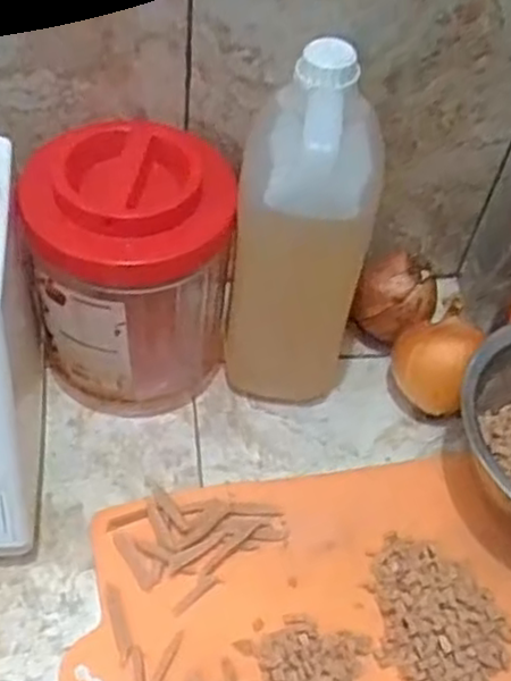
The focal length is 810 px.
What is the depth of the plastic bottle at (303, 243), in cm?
57.9
